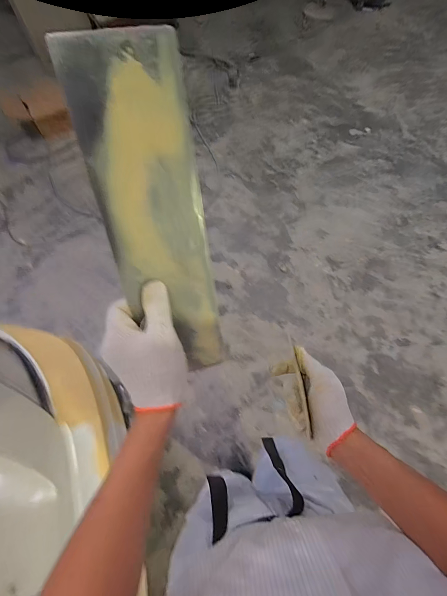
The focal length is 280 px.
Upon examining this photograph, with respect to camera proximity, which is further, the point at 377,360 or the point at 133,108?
the point at 377,360

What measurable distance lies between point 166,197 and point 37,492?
70.7 cm

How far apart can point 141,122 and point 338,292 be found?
1635 millimetres

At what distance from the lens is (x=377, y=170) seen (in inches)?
82.73

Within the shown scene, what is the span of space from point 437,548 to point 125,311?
1.364 ft

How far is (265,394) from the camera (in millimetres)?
1436

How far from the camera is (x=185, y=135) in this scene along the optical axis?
26.3 centimetres

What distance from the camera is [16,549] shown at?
526 mm

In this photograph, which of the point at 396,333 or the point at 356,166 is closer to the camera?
the point at 396,333

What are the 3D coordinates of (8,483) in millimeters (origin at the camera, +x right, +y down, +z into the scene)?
(-429, 371, 558)

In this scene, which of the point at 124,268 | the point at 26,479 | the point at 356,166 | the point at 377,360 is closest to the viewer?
the point at 124,268

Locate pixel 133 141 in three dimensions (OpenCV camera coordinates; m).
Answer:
(-0.081, -0.141, 0.251)

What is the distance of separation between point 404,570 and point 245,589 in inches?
6.30

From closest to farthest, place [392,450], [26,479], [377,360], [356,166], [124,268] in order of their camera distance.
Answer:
[124,268] < [26,479] < [392,450] < [377,360] < [356,166]

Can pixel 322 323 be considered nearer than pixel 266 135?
Yes

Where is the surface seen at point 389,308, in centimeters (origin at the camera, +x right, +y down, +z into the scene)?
(97.2, 6.4, 163.7)

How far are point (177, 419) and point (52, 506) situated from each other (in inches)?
29.96

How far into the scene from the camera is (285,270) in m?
1.720

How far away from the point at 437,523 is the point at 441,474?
1440 millimetres

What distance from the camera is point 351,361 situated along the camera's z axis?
1543mm

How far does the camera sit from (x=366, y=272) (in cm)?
173.0

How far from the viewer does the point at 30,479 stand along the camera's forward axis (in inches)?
23.85

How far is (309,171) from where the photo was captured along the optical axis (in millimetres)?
2038
